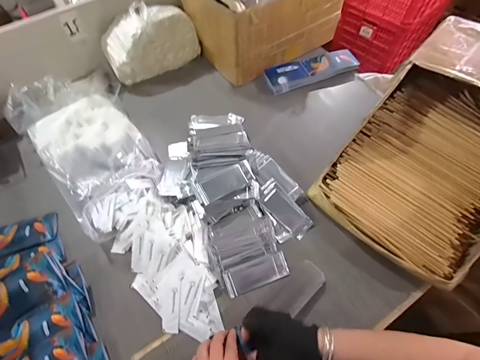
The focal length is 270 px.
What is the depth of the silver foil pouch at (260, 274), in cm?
54.1
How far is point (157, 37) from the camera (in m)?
0.756
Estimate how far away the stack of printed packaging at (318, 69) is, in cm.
82.2
